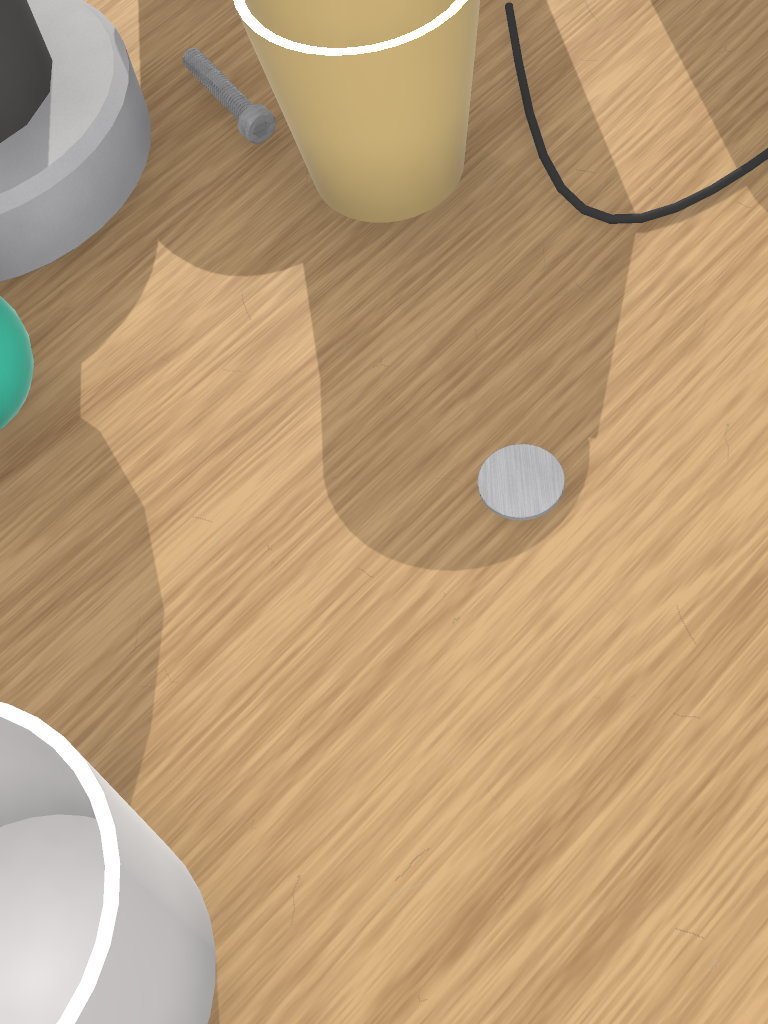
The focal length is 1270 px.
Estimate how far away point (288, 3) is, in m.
0.399
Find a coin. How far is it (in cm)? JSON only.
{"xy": [521, 482], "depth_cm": 36.2}
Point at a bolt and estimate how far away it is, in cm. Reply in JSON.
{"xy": [231, 98], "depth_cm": 44.7}
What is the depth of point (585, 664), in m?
0.333
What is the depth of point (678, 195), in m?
0.412
